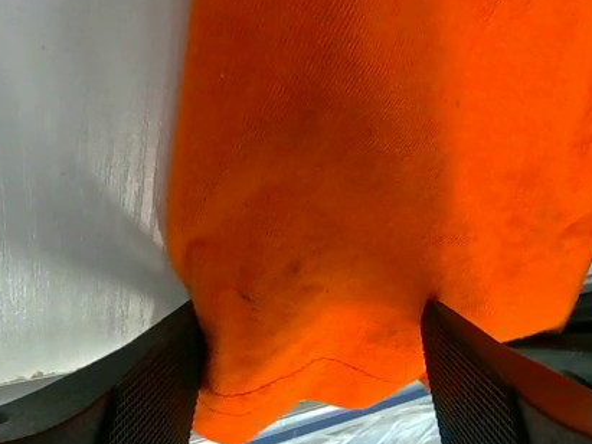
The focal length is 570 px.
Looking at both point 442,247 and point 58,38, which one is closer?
point 58,38

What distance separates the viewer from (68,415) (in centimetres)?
7.9

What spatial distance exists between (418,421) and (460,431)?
0.18 m

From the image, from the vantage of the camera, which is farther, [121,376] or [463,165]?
[463,165]

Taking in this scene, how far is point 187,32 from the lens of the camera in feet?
0.32

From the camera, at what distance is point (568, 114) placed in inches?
5.64

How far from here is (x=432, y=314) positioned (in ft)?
0.47

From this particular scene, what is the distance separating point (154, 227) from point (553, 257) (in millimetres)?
119

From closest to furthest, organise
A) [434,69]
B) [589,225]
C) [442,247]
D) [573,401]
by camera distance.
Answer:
[573,401]
[434,69]
[442,247]
[589,225]

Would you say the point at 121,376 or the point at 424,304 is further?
the point at 424,304

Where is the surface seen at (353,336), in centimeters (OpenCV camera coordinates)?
(1.6, 3.2, 15.4)

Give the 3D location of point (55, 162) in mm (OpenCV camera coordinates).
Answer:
(-43, -11, 104)

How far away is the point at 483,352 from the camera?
10.7 centimetres

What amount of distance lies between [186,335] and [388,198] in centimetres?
5.6

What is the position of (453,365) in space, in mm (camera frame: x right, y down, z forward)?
(35, 32, 122)

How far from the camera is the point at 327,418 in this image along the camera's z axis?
231mm

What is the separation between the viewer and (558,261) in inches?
6.71

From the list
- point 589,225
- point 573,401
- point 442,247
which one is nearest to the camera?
point 573,401

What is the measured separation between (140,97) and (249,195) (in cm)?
3.0

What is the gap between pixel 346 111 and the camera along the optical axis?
114mm

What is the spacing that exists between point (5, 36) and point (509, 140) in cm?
11.1

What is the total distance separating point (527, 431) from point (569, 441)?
0.55 inches

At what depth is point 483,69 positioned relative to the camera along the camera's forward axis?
0.408ft
